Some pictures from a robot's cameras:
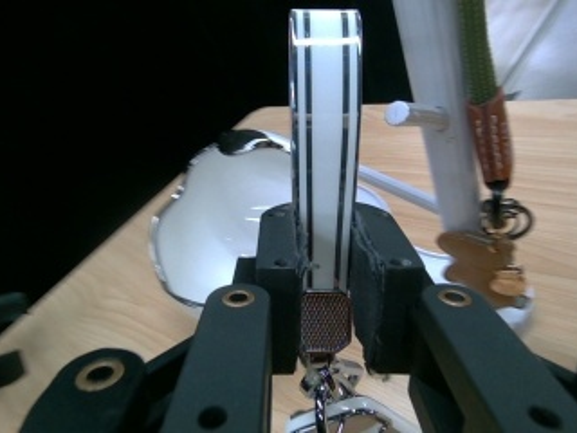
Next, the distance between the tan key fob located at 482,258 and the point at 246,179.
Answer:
0.175 m.
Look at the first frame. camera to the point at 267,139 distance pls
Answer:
0.239 m.
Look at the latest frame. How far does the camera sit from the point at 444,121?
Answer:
0.145 m.
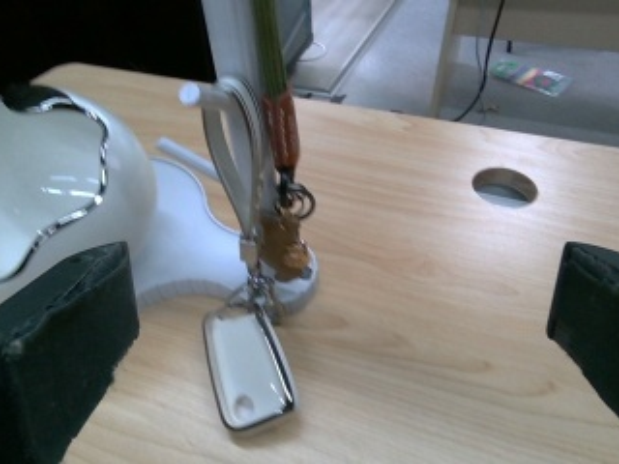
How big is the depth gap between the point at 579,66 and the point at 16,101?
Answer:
1.601 m.
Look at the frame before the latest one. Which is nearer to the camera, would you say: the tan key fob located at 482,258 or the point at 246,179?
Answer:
The tan key fob located at 482,258.
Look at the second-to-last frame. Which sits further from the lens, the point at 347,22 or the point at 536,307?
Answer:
The point at 536,307.
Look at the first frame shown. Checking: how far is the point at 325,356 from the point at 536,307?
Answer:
0.178 m.
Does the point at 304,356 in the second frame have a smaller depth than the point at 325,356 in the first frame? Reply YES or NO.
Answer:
NO.
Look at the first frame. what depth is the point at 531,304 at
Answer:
0.206 m.
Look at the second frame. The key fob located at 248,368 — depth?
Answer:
0.218 m.
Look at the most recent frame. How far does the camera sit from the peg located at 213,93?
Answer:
0.143 m.
